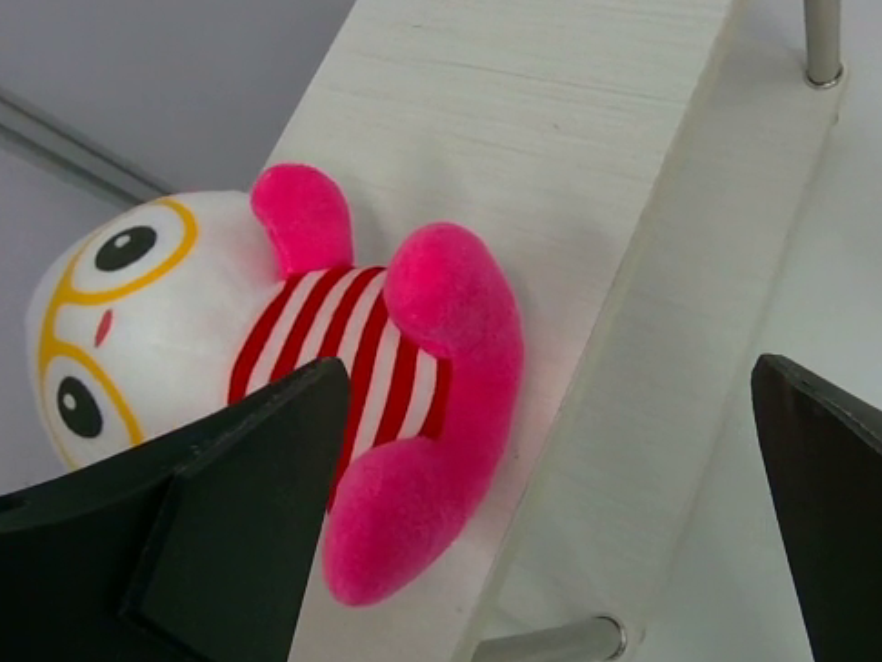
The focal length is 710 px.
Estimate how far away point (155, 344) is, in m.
0.227
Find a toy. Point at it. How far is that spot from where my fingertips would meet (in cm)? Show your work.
Where the fingertips would meet: at (546, 376), depth ≈ 14.9 cm
Toy: at (202, 293), depth ≈ 23.2 cm
Ahead = object depth - fingertip depth = 23.2 - 14.9 = 8.3 cm
Right of the fingertips ≈ -11.2 cm
Down from the fingertips ≈ -1.6 cm
Straight-line distance = √(ahead² + right² + down²) = √(8.3² + (-11.2)² + (-1.6)²) = 14.0 cm
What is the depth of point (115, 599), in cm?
7.2
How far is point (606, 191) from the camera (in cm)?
27.8
